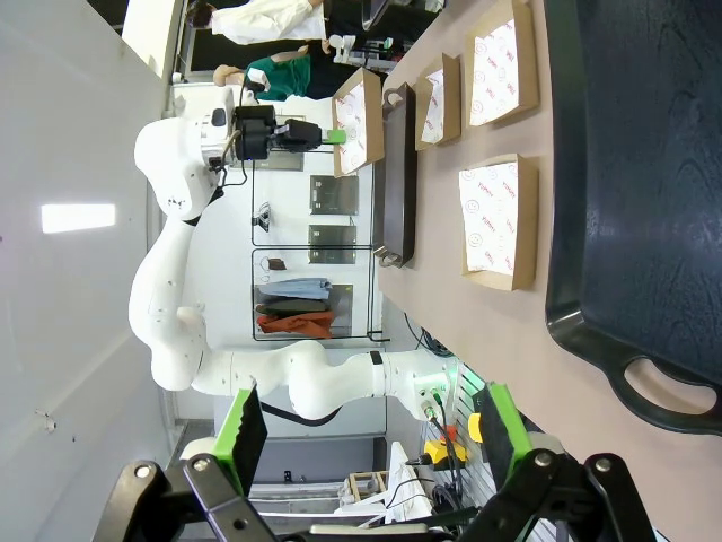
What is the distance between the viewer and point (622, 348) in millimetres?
270

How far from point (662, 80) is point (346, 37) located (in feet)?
8.462

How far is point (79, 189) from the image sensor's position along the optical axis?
7.658 ft

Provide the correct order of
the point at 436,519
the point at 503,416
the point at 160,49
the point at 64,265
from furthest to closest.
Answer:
the point at 160,49 → the point at 64,265 → the point at 436,519 → the point at 503,416

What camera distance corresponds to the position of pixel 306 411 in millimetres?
900

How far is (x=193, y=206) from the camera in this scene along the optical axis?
0.622 metres

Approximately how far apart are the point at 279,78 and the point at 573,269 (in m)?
2.719

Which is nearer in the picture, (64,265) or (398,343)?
(64,265)

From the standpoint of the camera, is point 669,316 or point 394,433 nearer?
point 669,316

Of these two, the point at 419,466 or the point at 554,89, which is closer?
the point at 554,89

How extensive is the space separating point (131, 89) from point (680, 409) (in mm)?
3973

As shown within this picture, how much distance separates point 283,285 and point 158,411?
1919mm

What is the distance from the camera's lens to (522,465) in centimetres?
8.7

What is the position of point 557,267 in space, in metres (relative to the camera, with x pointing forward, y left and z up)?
(0.334, -0.169, 0.012)

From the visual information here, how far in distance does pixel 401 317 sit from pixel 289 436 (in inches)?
79.69

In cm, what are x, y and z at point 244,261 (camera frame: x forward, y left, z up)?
(416.6, 128.1, 19.9)

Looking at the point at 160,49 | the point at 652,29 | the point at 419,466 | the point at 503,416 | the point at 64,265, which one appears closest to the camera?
the point at 503,416

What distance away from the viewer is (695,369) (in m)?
0.202

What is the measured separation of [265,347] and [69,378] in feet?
7.186

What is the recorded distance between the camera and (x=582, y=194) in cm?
31.7

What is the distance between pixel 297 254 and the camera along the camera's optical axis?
4.184 metres

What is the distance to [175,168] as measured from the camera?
58.5 cm

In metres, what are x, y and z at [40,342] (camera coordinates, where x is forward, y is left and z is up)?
(1.893, 1.968, -0.376)
